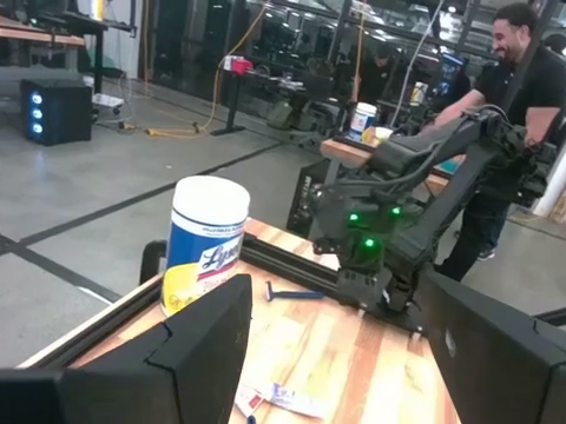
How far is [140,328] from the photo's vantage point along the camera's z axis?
1.872 ft

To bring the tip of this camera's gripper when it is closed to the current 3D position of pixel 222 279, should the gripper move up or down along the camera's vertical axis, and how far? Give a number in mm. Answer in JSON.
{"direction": "down", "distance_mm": 79}

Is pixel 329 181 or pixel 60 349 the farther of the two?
pixel 329 181

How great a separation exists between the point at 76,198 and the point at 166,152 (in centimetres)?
139.1

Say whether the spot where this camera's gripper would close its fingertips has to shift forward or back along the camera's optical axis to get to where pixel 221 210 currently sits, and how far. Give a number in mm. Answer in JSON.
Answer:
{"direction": "forward", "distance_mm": 406}

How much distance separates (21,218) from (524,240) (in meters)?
4.294

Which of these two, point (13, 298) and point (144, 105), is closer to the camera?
point (13, 298)

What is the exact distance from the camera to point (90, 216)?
251.6cm

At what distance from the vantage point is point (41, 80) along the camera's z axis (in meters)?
3.350

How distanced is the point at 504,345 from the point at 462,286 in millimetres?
25

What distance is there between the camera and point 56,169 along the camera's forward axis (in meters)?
3.044

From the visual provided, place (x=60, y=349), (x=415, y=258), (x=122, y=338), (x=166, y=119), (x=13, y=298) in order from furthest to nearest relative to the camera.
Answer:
(x=166, y=119) > (x=13, y=298) > (x=415, y=258) > (x=122, y=338) > (x=60, y=349)

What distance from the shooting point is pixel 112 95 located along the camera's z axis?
5133mm

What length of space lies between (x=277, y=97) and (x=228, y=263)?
200.84 inches

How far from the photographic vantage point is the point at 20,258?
2.002 metres

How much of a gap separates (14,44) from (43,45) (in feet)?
0.737

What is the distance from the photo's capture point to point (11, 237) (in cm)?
215.0

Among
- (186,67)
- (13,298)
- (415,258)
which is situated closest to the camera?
(415,258)

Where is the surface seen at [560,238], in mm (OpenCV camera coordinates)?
(3164, 301, 4131)

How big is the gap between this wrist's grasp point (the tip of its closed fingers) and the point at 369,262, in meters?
0.468

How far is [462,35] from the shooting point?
4.045 m

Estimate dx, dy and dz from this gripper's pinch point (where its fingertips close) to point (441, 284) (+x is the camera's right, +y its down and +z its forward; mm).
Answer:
(23, -2, -16)

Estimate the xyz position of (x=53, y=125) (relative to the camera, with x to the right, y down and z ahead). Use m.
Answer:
(-1.965, -0.745, 3.387)

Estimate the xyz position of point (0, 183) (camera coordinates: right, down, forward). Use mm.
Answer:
(-1896, -194, 2666)

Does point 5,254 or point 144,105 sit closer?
point 5,254

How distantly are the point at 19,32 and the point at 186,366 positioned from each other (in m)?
4.007

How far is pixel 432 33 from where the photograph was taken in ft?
13.649
